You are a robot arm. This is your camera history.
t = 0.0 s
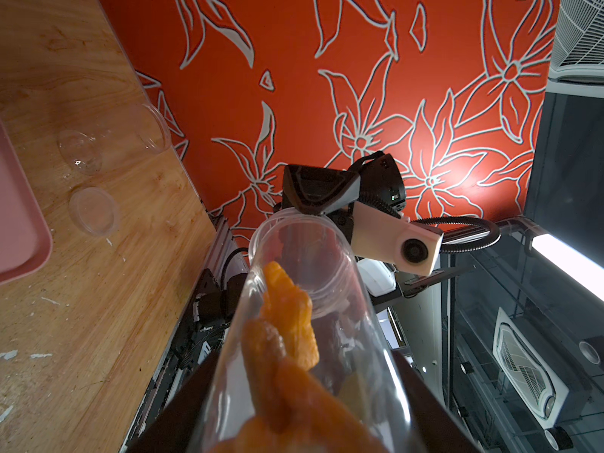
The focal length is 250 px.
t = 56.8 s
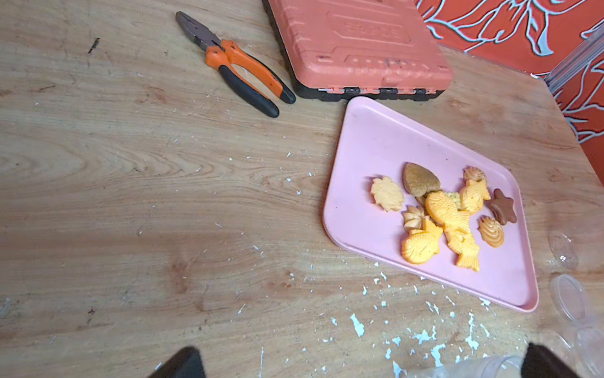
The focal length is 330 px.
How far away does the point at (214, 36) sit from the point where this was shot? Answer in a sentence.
Its depth is about 41.4 centimetres.
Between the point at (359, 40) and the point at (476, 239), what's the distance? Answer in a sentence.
I'd say 29.7 centimetres.
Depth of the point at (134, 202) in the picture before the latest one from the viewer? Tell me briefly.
Around 43.2 centimetres.
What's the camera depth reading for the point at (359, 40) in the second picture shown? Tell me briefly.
43.6 centimetres or so.
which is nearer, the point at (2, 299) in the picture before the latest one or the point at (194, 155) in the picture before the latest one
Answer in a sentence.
The nearer one is the point at (2, 299) in the picture before the latest one.
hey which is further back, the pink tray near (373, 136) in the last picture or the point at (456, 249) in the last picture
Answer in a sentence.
The pink tray near (373, 136) in the last picture is the farther one.
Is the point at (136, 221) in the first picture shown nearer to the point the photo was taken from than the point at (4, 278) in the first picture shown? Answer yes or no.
no
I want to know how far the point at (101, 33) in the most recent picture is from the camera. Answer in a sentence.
The depth is 38.9 centimetres.
